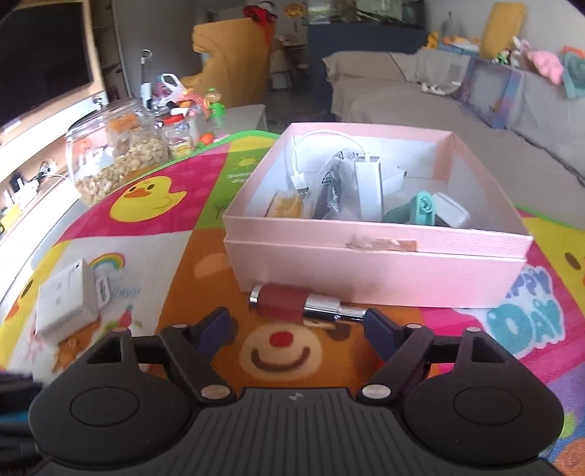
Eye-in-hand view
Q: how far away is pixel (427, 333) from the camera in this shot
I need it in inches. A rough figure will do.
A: 3
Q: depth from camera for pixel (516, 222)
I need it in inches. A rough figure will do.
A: 5
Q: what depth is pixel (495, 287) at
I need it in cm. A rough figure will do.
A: 15
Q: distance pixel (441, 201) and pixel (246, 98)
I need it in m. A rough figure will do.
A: 2.12
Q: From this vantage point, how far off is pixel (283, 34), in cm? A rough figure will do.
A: 345
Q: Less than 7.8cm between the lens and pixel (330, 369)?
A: no
